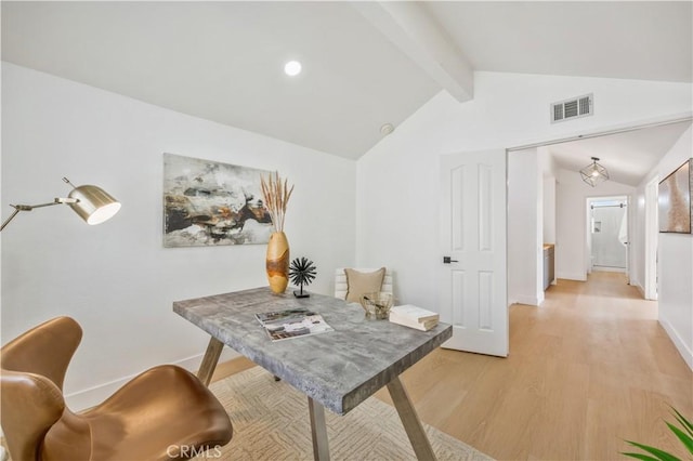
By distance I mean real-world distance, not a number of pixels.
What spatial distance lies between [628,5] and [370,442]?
272 cm

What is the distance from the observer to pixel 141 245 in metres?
2.28

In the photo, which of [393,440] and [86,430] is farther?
[393,440]

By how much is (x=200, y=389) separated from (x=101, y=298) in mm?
1391

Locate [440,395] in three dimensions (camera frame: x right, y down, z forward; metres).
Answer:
(0.70, 1.24, 2.21)

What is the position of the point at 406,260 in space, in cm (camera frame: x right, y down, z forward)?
(73, 36, 360)

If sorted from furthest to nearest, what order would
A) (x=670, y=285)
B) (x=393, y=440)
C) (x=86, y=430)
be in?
1. (x=670, y=285)
2. (x=393, y=440)
3. (x=86, y=430)

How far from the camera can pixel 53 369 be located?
1.14 meters

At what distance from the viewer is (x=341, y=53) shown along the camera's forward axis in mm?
2404

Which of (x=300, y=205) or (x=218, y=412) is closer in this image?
(x=218, y=412)

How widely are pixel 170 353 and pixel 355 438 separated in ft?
5.52

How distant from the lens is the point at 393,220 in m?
3.72

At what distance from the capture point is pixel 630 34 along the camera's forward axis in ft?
5.61

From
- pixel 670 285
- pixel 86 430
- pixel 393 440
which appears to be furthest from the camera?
pixel 670 285

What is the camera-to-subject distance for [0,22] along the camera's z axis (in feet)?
5.23

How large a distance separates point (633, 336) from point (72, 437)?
188 inches

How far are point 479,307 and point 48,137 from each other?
12.1ft

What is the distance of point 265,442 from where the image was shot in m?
1.75

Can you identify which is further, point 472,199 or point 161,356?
point 472,199

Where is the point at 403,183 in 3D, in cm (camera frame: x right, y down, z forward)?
(69, -57, 360)

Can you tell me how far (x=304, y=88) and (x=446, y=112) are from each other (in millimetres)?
1542

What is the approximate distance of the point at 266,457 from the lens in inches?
64.4

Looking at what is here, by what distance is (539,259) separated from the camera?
4816 mm
